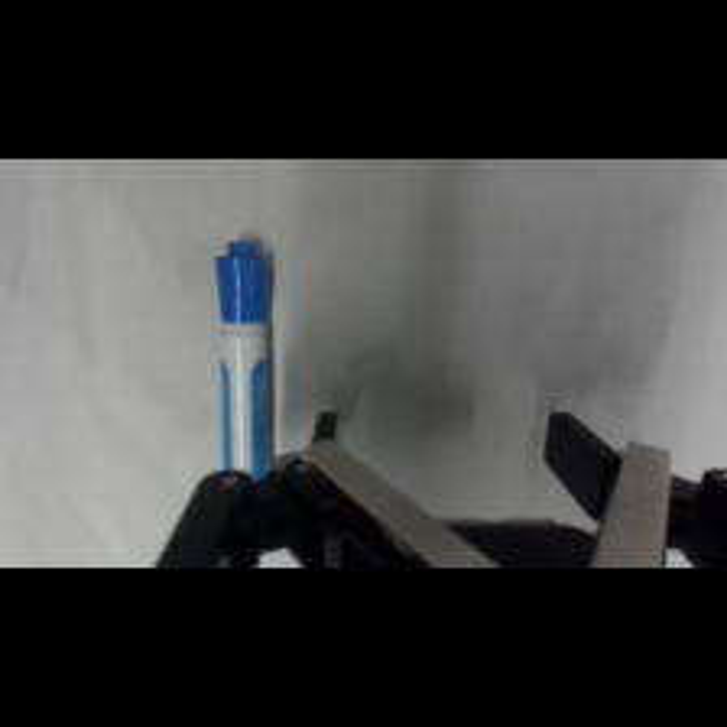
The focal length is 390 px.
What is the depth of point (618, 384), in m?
0.175
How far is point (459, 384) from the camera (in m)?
0.172
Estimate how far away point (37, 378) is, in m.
0.161
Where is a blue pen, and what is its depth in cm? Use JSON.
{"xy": [245, 277], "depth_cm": 13.8}
